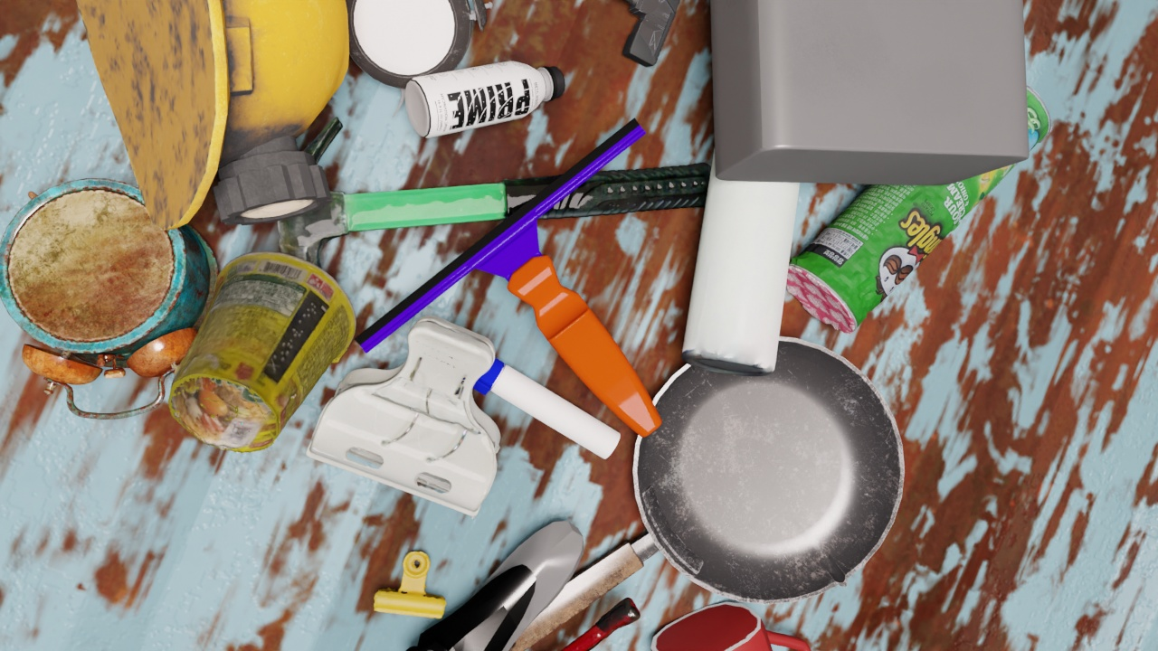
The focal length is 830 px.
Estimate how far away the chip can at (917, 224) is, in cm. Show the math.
Opposite edges: (806, 311), (1034, 91)
Real size across the line of sight ≈ 24.3 cm
Size in pixels = √((1034 - 806)² + (311 - 91)²) = 317 px
Depth = focal length × real size / size in pixels = 830 × 24.3 / 317 = 63.6 cm
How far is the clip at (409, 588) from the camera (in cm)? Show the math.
Opposite edges: (373, 600), (445, 600)
Real size across the line of sight ≈ 5.4 cm
Size in pixels = 445 - 373 = 72 px
Depth = focal length × real size / size in pixels = 830 × 5.4 / 72 = 62.2 cm
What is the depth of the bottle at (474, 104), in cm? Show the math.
Opposite edges: (406, 109), (564, 82)
Real size across the line of sight ≈ 11.5 cm
Size in pixels = √((564 - 406)² + (109 - 82)²) = 160 px
Depth = focal length × real size / size in pixels = 830 × 11.5 / 160 = 59.7 cm
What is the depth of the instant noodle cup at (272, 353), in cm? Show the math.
Opposite edges: (304, 261), (220, 448)
Real size across the line of sight ≈ 13.4 cm
Size in pixels = √((304 - 220)² + (448 - 261)²) = 205 px
Depth = focal length × real size / size in pixels = 830 × 13.4 / 205 = 54.3 cm
